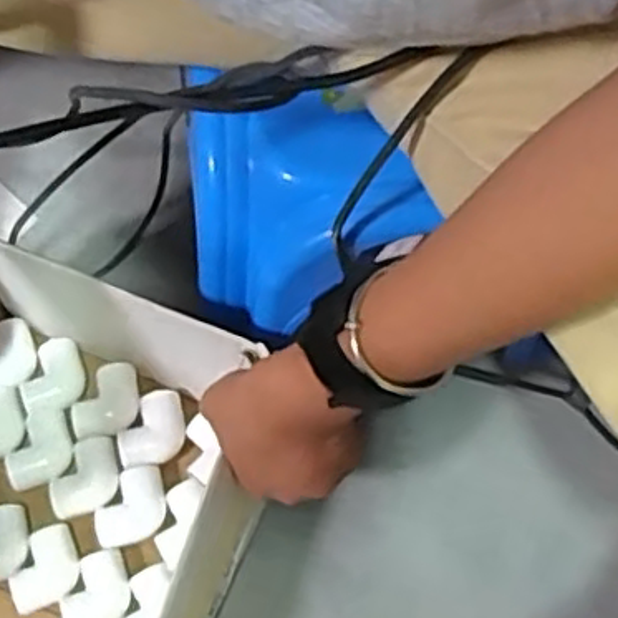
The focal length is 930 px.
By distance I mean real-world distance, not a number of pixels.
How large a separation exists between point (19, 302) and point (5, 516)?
0.139m

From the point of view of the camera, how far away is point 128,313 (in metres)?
0.548

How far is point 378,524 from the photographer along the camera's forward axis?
604 millimetres

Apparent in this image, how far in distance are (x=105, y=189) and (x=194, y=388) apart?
0.628ft

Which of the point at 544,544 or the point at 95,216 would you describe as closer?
the point at 544,544

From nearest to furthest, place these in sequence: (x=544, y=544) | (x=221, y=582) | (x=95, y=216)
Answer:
1. (x=221, y=582)
2. (x=544, y=544)
3. (x=95, y=216)

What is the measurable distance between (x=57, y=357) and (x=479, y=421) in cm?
29.0

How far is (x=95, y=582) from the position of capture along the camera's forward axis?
21.55 inches

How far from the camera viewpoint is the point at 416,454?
0.627 meters

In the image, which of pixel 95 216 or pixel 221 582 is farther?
pixel 95 216

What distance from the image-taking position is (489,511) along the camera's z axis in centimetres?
61.3

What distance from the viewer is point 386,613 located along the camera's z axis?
1.893ft

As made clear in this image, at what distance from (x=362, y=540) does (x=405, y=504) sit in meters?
0.039

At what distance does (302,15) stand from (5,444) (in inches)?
14.93

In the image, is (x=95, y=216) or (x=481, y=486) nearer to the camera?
(x=481, y=486)

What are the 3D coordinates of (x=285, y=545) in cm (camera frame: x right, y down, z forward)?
(-1.6, 15.4, 59.2)

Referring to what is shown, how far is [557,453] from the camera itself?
24.77 inches

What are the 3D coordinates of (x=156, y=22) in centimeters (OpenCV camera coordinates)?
(-7.6, -13.9, 45.9)

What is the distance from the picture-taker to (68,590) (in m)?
0.547

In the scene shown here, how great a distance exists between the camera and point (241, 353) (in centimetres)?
52.7

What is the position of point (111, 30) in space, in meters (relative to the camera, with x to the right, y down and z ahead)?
(-0.100, -0.139, 0.469)

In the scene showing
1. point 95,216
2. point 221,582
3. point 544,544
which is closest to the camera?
point 221,582

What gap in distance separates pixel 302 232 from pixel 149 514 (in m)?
0.204
